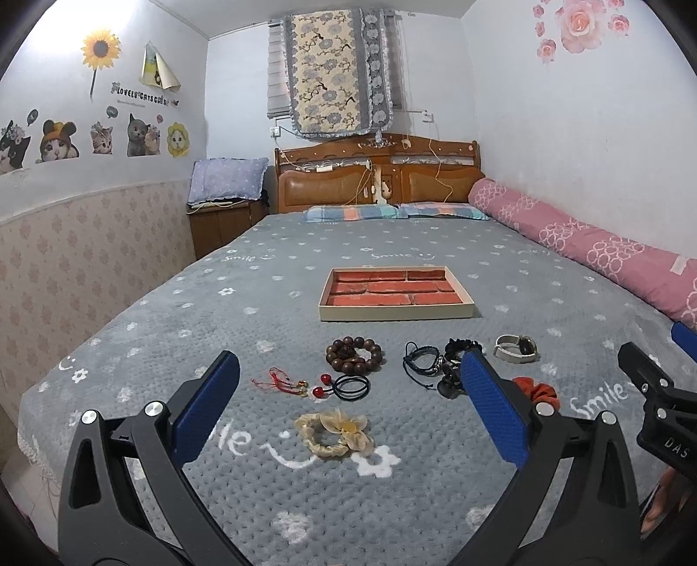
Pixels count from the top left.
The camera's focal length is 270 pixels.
Is point (556, 254) at less than 0.4 m from the camera? (yes/no)
Answer:
No.
Say the depth of point (453, 123).
Answer:
2.02 m.
Depth order question: does point (388, 47) come after point (443, 248) going away from the camera? (yes/no)
Answer:
Yes.
What distance separates point (305, 126) from the camera?
Answer:
2.00 m.
If I'm looking through this camera, how far away is point (428, 97)?
Answer:
1.94 m.
Work out how far point (245, 188) is from the camera's viewpoint.
Answer:
1.92 m.
